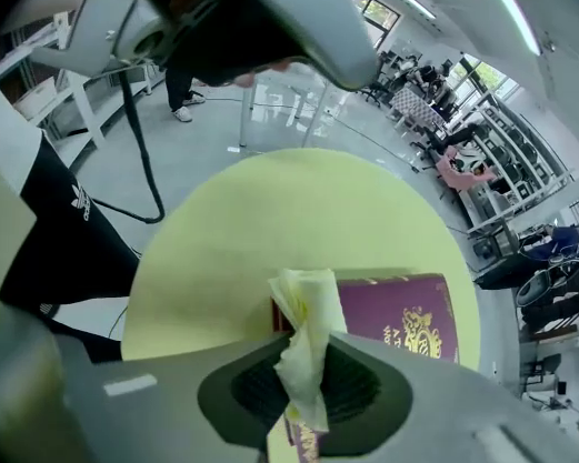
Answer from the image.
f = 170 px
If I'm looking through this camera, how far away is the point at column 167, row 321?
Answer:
0.127 meters.
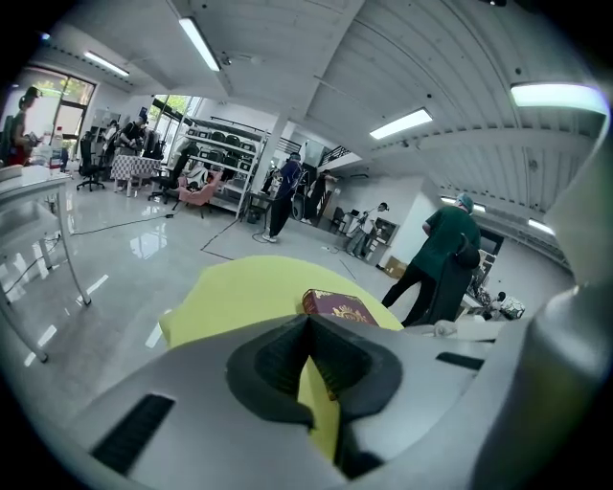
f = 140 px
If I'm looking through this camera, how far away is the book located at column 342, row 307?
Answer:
0.306 meters.
